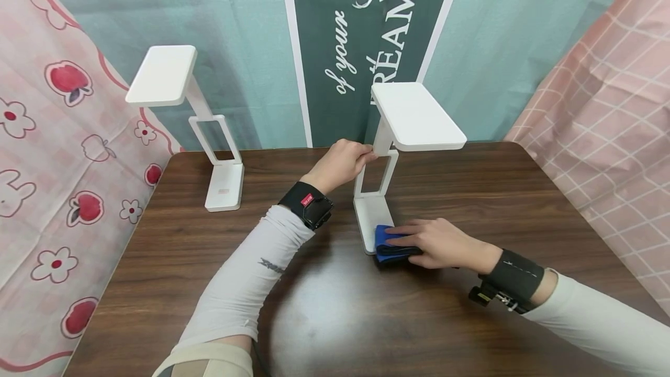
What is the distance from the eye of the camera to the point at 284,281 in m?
0.46

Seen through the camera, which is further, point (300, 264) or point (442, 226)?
point (300, 264)

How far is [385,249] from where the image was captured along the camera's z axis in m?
0.43

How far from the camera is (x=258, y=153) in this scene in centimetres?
70.3

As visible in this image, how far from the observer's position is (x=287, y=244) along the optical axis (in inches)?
13.28

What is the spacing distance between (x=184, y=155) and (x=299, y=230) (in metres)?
0.51

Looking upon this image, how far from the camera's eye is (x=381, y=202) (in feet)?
1.79

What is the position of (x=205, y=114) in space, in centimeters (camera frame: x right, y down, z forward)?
(-25.4, -16.8, 49.1)

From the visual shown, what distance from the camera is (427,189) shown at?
1.950ft

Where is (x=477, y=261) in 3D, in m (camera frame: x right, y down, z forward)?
(0.214, 0.116, 0.349)

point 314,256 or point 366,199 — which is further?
point 366,199

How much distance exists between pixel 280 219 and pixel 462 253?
0.27 m

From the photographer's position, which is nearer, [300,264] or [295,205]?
[295,205]

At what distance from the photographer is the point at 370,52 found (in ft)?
1.49

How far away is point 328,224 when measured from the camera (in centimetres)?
54.8

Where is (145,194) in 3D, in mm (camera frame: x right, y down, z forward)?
(-449, 16, 586)

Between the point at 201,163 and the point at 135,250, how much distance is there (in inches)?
10.67

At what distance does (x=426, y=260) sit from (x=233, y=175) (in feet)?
1.54

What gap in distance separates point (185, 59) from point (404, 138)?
0.37 metres

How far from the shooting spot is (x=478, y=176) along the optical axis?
2.059 ft

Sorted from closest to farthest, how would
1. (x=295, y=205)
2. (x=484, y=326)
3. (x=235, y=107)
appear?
(x=295, y=205) → (x=484, y=326) → (x=235, y=107)

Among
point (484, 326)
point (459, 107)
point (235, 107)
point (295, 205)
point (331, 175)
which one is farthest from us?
point (459, 107)

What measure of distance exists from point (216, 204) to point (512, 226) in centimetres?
66.0
